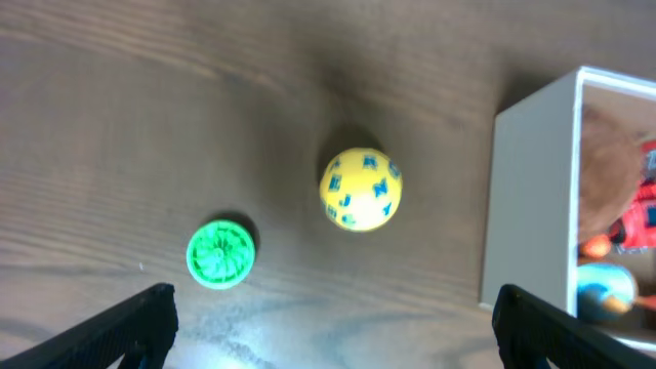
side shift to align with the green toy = 3.3 inches to the left.
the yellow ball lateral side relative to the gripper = Right.
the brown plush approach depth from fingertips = 6.3 inches.
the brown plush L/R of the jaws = Right.
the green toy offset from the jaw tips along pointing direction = 5.6 inches.
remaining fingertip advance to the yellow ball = 5.8 inches.
